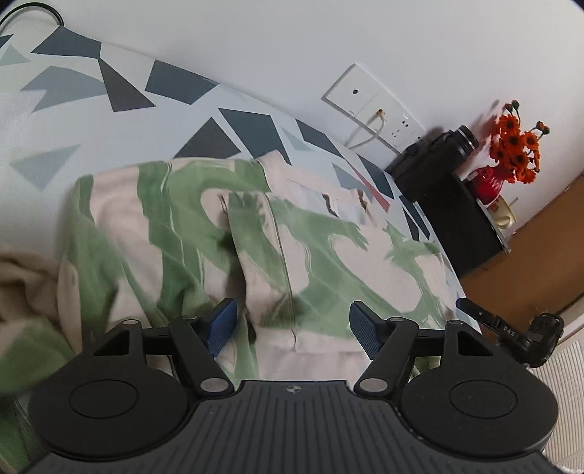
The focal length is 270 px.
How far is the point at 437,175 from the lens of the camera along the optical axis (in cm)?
60.7

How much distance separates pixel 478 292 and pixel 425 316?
5.944 feet

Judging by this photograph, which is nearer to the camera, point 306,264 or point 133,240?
point 133,240

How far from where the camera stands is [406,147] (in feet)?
2.06

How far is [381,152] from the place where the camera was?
0.63 m

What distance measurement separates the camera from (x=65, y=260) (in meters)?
0.10

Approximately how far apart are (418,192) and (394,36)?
1.319 feet

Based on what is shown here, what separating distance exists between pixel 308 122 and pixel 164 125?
13.21 inches

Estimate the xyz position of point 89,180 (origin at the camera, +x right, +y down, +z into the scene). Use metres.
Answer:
(-0.123, -0.036, 0.126)

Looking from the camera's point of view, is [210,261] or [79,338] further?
[210,261]

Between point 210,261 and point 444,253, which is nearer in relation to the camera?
point 210,261

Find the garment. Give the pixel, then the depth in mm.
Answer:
[256,248], 194 mm

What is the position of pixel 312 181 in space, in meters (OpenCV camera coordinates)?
(0.027, -0.080, 0.358)

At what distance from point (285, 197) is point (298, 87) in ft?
0.88

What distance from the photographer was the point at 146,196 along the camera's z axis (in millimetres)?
171

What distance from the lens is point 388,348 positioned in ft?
0.26

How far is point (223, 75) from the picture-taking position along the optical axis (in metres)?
0.37

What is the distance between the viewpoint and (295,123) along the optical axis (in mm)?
460
